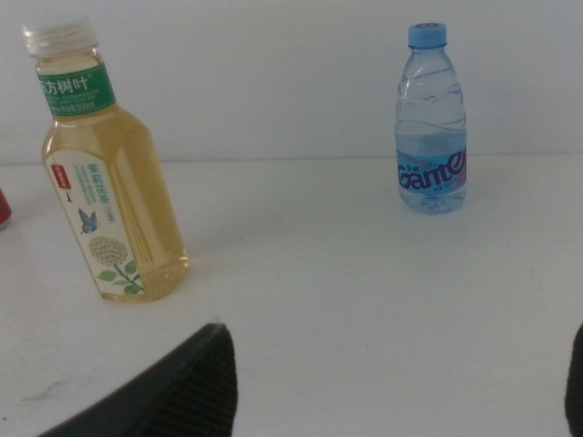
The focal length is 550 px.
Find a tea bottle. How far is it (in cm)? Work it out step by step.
Pixel: (106, 182)
Endpoints: (59, 25), (143, 301)
Size in the image = √((143 − 59)² + (301 − 25)²) = 288 px
Real size ≈ 20.2 cm
Distance = focal length × real size ÷ size in the image = 550 × 20.2 ÷ 288 = 38.6 cm
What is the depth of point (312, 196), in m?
0.56
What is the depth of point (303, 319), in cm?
39.4
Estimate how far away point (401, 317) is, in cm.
38.9
